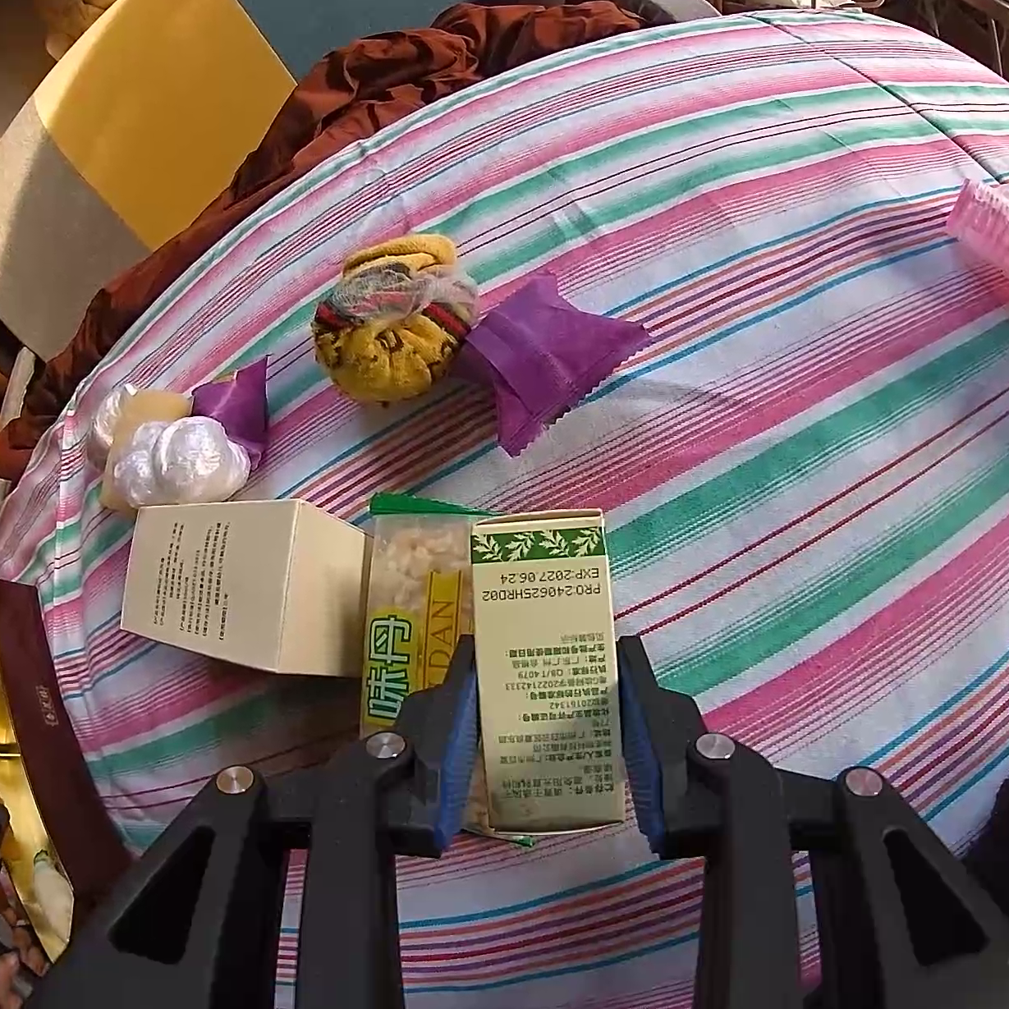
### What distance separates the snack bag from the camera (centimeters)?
14.5 centimeters

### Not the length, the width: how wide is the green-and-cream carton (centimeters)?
2.9 centimeters

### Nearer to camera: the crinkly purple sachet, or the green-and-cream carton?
the green-and-cream carton

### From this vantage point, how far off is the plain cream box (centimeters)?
12.6 centimeters

